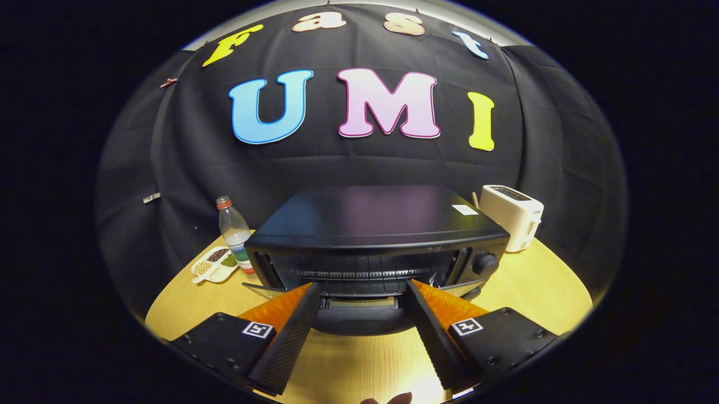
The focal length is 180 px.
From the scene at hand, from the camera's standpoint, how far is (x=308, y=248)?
0.560 feet

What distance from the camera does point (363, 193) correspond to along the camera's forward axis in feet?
1.06

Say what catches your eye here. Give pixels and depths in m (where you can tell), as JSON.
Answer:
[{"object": "toaster oven", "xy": [376, 235], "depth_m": 0.190}, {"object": "divided dish", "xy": [214, 264], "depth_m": 0.345}, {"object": "knob", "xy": [486, 264], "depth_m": 0.175}, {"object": "desk", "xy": [533, 286]}, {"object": "plastic bottle", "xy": [235, 233], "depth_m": 0.270}, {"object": "door", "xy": [363, 322]}]

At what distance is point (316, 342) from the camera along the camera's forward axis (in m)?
0.21

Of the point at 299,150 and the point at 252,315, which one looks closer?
the point at 252,315

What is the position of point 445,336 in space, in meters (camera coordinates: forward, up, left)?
(0.063, -0.073, -0.040)

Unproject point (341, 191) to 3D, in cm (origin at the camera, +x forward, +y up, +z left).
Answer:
(33.6, 3.8, 4.2)

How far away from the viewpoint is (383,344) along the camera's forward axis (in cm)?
20.8

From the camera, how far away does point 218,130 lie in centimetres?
46.4

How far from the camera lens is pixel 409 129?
565 millimetres

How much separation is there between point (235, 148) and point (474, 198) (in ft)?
2.68

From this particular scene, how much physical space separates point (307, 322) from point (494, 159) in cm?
90.1

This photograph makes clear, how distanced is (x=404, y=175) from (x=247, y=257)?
1.817ft

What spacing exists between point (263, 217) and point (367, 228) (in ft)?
1.87

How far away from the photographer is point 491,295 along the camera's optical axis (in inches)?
10.41

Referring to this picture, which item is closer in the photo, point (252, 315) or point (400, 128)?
point (252, 315)

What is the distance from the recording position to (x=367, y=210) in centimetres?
25.2

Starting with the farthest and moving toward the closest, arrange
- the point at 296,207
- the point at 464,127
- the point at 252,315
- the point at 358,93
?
the point at 464,127
the point at 358,93
the point at 296,207
the point at 252,315
